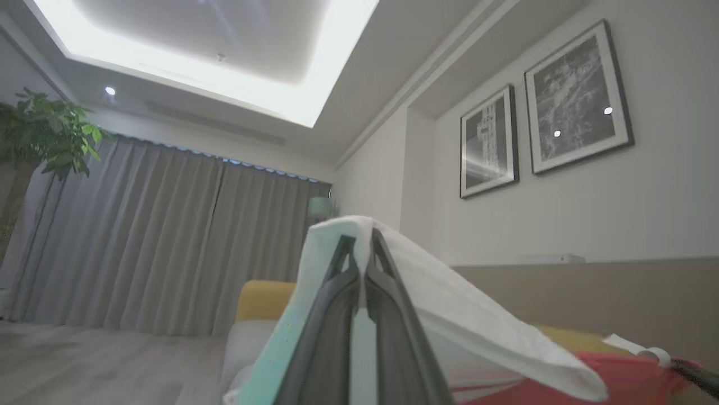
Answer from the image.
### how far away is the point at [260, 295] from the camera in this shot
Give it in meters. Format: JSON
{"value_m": 2.498}

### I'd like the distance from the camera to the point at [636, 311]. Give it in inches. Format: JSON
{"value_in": 27.7}

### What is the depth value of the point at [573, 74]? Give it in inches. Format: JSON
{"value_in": 45.7}

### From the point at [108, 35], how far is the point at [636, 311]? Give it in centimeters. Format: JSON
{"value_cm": 340.9}

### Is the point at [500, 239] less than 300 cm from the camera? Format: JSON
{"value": true}

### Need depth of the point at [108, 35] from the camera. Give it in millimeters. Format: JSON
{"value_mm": 1999}

